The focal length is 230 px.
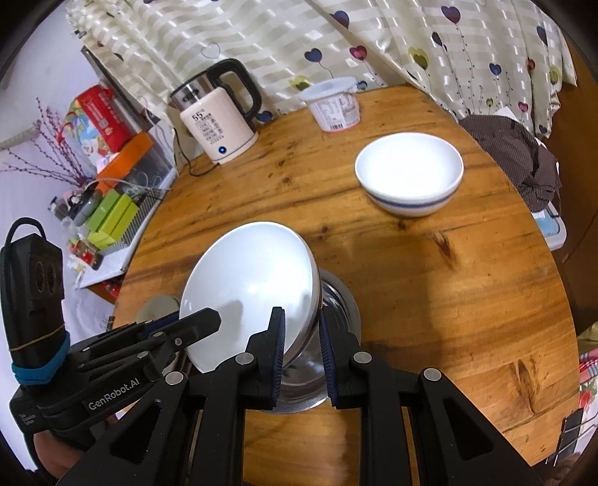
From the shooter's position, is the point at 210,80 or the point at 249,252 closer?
the point at 249,252

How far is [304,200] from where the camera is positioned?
0.318 meters

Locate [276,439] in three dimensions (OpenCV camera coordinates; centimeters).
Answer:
(-2.0, 16.8, 15.8)

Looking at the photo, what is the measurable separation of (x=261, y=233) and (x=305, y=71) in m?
0.604

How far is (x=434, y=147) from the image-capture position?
0.200 metres

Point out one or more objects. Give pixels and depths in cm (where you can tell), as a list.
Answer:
- blue band (411,204)
- lidded white tub (333,105): 34.5 cm
- white bowl (250,284): 18.0 cm
- steel bowl (338,299): 17.4 cm
- cluttered shelf (104,187)
- electric kettle (221,120): 44.9 cm

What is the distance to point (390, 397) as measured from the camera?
0.183 feet

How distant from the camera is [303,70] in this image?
0.500 metres

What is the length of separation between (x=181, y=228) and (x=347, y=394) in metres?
0.467

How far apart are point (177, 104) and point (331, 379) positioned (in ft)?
1.997

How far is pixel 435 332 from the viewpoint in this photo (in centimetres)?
15.9

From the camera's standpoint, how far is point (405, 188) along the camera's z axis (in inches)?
9.04

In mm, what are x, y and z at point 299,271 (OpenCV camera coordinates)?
(1, 12, 153)

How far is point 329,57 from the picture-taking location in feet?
1.500

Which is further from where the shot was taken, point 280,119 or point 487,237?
point 280,119

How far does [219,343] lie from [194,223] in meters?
0.327

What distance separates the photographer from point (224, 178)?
479 mm

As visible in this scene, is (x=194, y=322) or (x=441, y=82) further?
(x=441, y=82)
